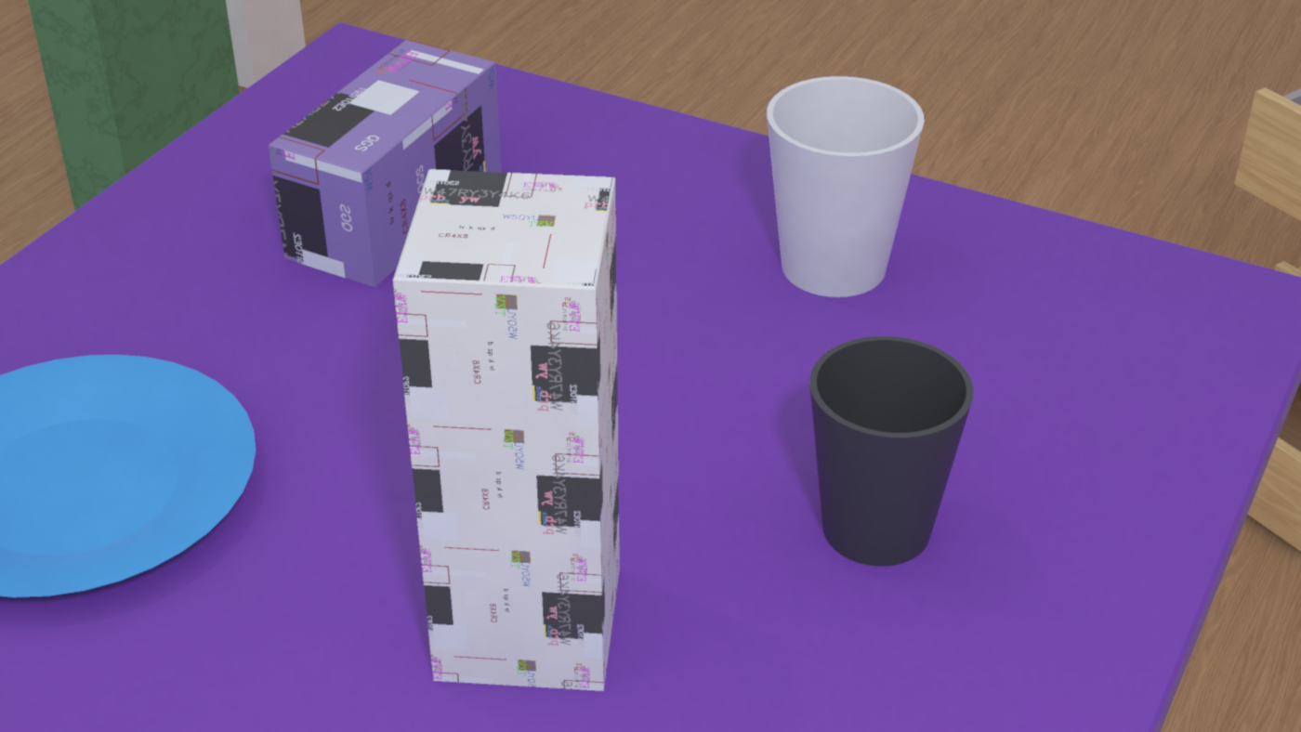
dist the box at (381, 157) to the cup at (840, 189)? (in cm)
23.7
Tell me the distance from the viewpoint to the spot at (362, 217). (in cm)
97.3
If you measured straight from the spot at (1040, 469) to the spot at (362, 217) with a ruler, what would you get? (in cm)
36.8
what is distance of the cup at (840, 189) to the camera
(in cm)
94.3
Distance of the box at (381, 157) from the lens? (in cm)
96.7
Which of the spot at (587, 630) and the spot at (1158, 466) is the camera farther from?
spot at (1158, 466)
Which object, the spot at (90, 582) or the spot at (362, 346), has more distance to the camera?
spot at (362, 346)
